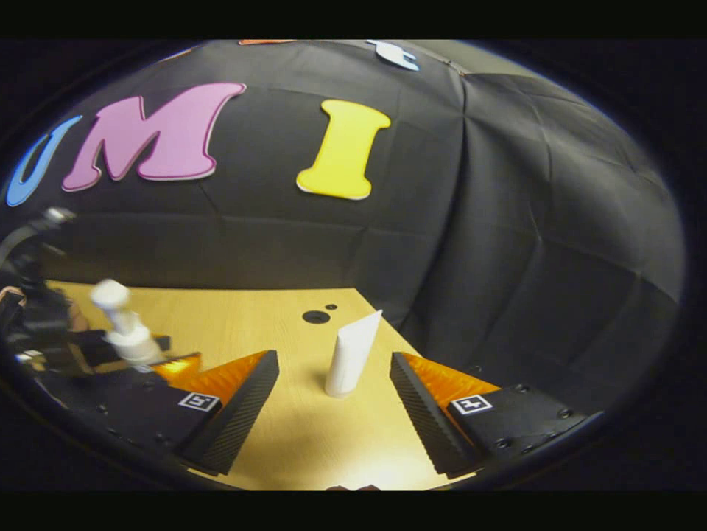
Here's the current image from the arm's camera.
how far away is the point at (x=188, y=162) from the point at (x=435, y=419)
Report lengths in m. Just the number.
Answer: 0.494
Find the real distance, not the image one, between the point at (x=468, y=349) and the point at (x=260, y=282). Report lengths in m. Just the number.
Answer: 0.715
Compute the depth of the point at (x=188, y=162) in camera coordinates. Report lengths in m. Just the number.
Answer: 0.275
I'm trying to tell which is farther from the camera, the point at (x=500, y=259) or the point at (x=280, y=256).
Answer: point at (x=500, y=259)
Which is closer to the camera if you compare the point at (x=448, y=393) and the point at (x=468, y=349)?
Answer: point at (x=448, y=393)
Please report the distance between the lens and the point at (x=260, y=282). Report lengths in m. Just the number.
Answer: 0.500
